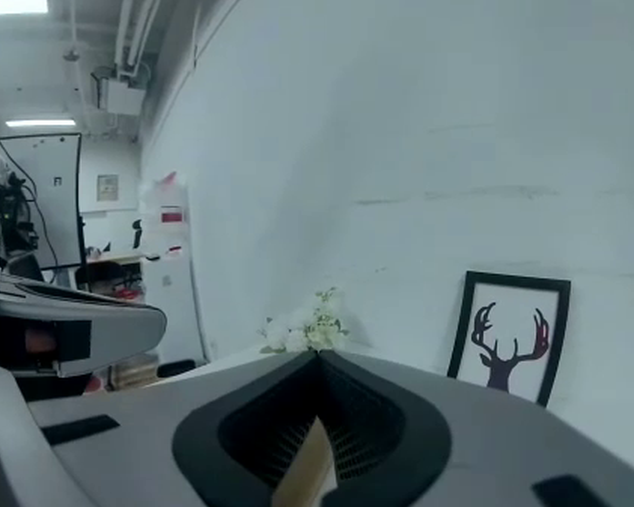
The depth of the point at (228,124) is 83.5 centimetres.
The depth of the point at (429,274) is 37.7 centimetres.
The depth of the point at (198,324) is 142.9 centimetres.
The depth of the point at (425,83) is 32.1 centimetres.
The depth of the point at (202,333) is 141.1 centimetres.
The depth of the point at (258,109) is 67.4 centimetres.
